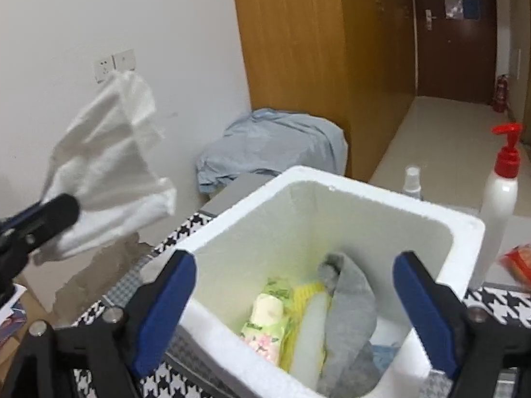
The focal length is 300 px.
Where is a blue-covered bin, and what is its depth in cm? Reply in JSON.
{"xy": [273, 142], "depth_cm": 133.5}
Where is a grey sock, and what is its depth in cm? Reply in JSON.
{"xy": [351, 319], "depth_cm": 21.7}
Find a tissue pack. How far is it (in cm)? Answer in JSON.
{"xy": [266, 317], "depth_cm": 23.6}
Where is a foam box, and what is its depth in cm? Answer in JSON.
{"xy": [245, 223], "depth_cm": 22.3}
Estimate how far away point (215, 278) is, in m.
0.21
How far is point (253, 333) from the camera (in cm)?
22.2
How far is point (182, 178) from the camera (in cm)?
129.6
